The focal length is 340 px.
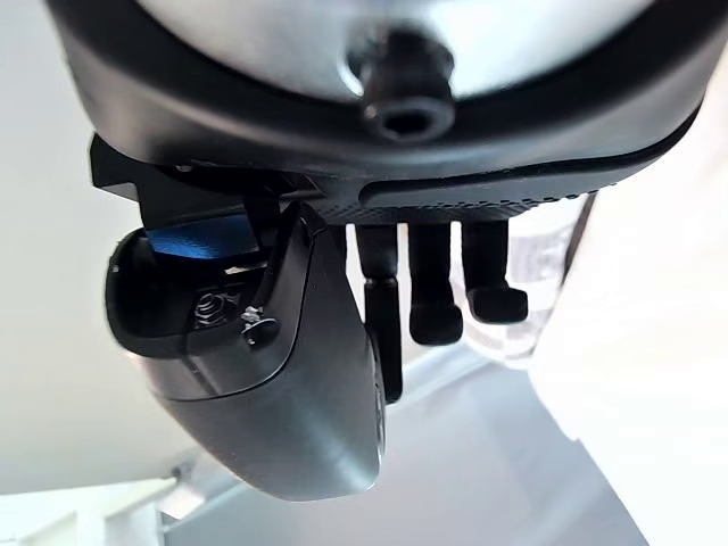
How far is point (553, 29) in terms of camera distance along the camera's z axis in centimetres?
4.1

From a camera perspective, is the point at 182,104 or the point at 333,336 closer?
the point at 182,104

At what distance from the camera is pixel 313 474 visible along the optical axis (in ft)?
0.292

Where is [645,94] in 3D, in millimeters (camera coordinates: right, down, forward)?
(37, -25, 46)

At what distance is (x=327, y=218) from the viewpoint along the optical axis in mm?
87

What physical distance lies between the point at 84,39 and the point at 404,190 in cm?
5.1

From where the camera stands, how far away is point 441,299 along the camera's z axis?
0.151m

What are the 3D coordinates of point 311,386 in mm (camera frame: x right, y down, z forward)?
(-12, 22, 71)

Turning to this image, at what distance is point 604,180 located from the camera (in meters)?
0.065

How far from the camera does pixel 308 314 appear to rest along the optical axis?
69mm

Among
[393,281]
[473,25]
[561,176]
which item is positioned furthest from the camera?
[393,281]

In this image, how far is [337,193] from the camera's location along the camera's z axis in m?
0.072

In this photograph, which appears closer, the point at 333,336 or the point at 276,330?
the point at 276,330

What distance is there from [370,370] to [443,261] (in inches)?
2.74

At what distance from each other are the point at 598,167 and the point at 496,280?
0.095m

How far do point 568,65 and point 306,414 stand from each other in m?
0.075

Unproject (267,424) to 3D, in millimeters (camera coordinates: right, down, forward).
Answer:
(-21, 29, 68)

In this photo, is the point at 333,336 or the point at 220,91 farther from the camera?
the point at 333,336

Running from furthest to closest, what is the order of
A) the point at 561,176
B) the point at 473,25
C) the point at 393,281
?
the point at 393,281, the point at 561,176, the point at 473,25

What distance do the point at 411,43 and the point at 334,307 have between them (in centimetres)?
5.6

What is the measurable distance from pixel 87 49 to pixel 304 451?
82 mm

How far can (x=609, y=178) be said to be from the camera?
65 millimetres

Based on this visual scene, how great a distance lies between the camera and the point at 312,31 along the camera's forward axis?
41mm
